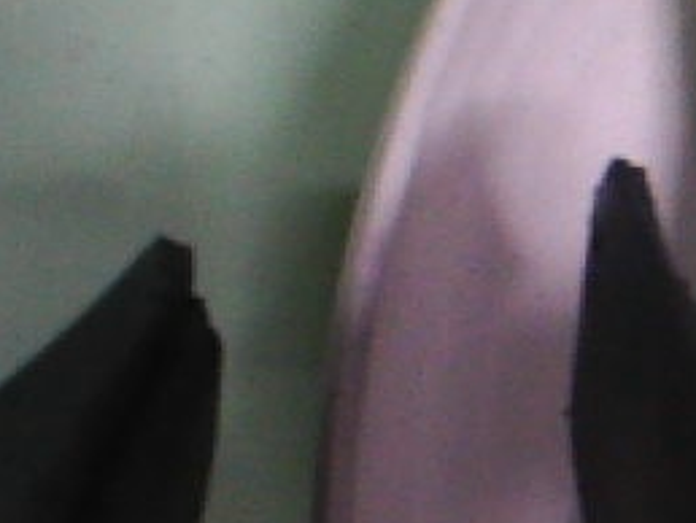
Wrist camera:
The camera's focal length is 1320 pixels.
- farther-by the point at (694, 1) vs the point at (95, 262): 0.9 inches.
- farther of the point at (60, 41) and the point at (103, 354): The point at (60, 41).
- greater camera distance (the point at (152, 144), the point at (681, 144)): The point at (681, 144).
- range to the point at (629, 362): 4.6 inches.
